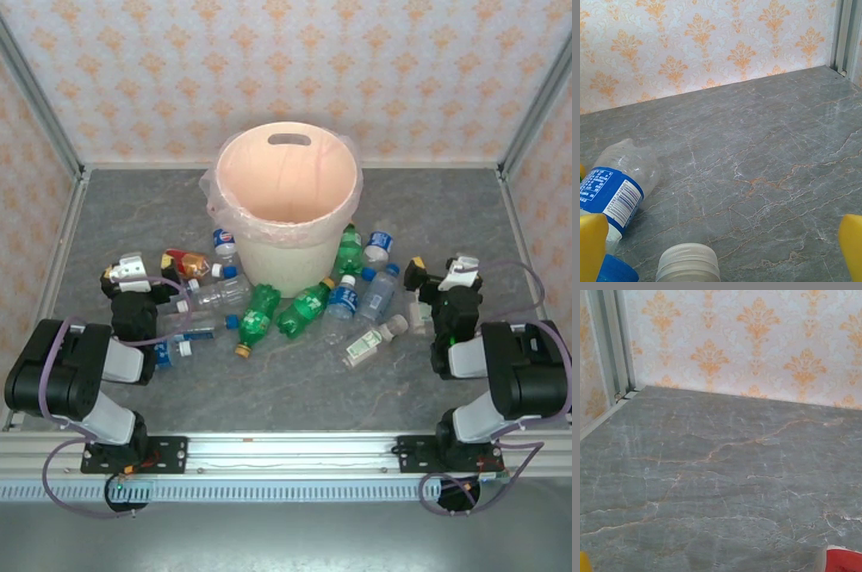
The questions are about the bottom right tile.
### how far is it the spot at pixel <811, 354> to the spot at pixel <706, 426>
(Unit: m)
That's roughly 0.188 m.

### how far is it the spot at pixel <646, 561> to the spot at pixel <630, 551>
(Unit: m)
That's roughly 0.016 m.

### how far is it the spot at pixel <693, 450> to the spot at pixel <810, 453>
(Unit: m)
That's roughly 0.125 m.

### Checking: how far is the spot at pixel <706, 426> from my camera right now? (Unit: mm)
It's roughly 407 mm from the lens.

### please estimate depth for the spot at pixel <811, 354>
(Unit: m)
That's 0.469 m.

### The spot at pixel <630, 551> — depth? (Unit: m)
The depth is 0.246 m.

